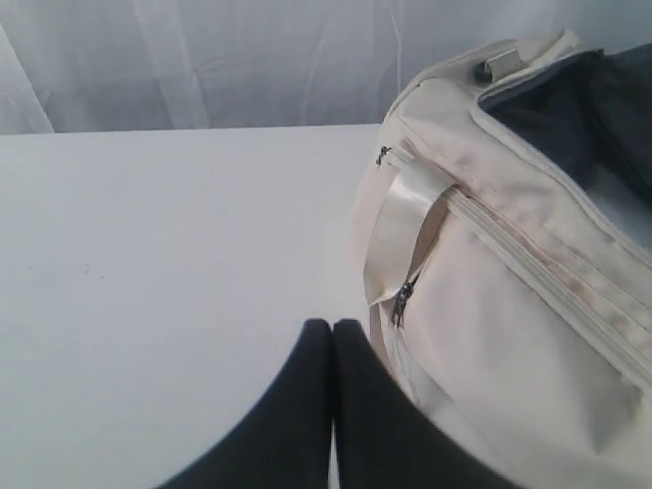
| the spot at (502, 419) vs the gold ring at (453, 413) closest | not found |
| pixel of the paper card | no paper card in this image |
| camera range to the spot at (77, 208) (centimetres) | 62.8 |
| table (x, y) | (154, 256) |
